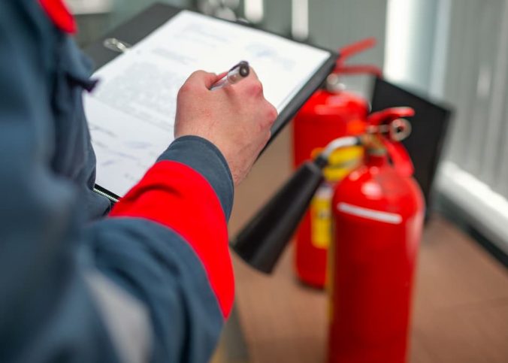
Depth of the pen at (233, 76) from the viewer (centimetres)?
84.6 centimetres.
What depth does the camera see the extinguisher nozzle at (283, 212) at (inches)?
45.1 inches.
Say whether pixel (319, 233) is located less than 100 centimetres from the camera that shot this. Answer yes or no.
No.
